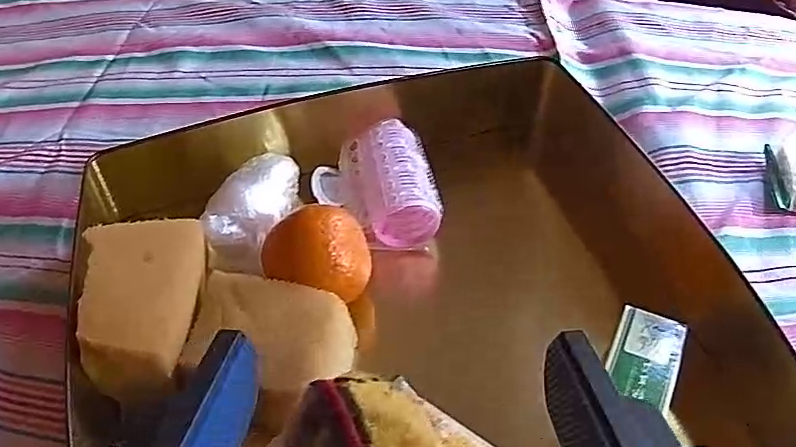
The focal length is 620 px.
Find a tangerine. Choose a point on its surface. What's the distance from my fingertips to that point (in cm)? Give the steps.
Where the fingertips would meet: at (398, 338), depth ≈ 13.1 cm
Tangerine: at (315, 248), depth ≈ 26.9 cm
Forward = object depth - fingertip depth = 26.9 - 13.1 = 13.8 cm
Right of the fingertips ≈ -3.7 cm
Down from the fingertips ≈ -0.4 cm
Straight-line distance = √(forward² + right² + down²) = √(13.8² + (-3.7)² + (-0.4)²) = 14.3 cm
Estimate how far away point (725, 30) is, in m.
0.504
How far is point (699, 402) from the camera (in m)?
0.251
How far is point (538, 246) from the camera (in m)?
0.321
